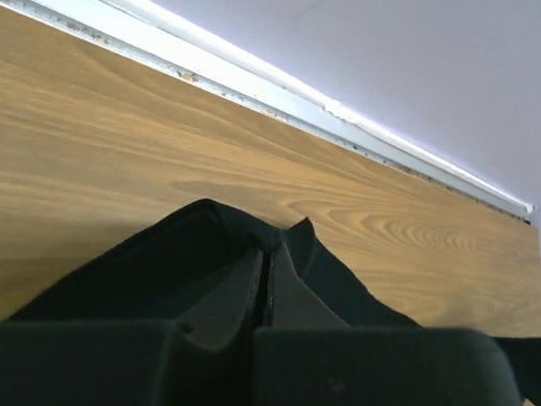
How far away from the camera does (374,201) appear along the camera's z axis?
0.398 m

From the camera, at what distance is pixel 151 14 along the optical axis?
0.277 meters

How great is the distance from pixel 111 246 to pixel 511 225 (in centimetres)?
61.0

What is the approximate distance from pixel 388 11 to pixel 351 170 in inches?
5.79

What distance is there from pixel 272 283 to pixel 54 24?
0.751 feet

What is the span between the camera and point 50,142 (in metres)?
0.219

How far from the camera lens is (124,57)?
251mm

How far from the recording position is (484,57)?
1.026ft

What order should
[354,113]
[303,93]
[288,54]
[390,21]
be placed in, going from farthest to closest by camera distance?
1. [354,113]
2. [303,93]
3. [288,54]
4. [390,21]

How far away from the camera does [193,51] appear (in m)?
0.306

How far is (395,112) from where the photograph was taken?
1.336 ft

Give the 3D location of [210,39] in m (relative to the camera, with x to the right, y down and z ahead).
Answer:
(-0.044, -0.120, 0.304)

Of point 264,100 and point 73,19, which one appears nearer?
point 73,19

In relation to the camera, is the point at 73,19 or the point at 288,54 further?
the point at 288,54

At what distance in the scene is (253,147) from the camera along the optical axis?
307 mm

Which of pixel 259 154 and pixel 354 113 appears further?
pixel 354 113

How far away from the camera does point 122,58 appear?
250 millimetres

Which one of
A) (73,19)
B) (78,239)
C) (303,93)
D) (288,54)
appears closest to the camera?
(78,239)

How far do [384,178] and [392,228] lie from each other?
5.2 cm

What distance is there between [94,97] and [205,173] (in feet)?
0.265

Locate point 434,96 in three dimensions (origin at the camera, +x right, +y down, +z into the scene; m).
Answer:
(0.152, -0.098, 0.374)

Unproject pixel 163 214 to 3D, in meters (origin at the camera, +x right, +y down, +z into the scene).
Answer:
(-0.065, 0.007, 0.254)
